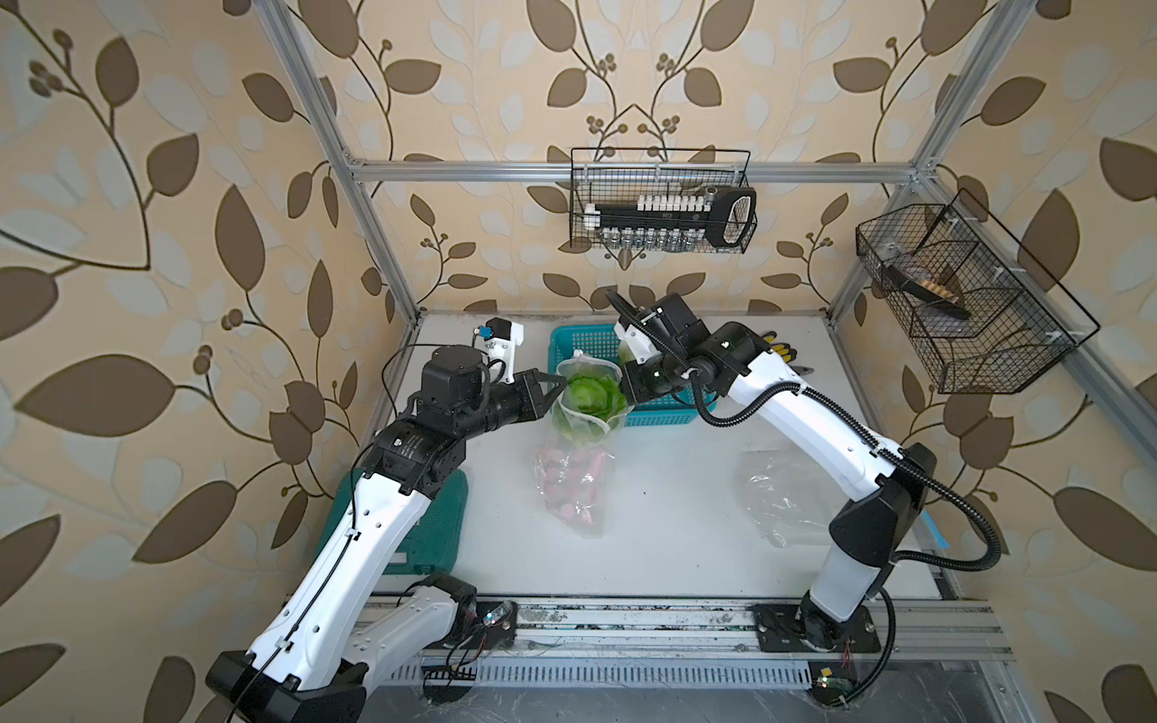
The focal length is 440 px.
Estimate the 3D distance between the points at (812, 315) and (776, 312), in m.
0.10
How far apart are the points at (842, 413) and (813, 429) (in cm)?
3.4
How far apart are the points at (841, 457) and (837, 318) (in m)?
0.91
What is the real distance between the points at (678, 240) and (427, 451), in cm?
64.3
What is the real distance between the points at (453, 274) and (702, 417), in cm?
88.6
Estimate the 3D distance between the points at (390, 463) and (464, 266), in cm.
77.2
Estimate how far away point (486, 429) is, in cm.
55.9
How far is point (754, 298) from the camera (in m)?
1.23
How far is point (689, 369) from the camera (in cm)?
53.4
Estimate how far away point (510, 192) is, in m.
0.99
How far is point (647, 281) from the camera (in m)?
1.19
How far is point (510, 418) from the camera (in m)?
0.58
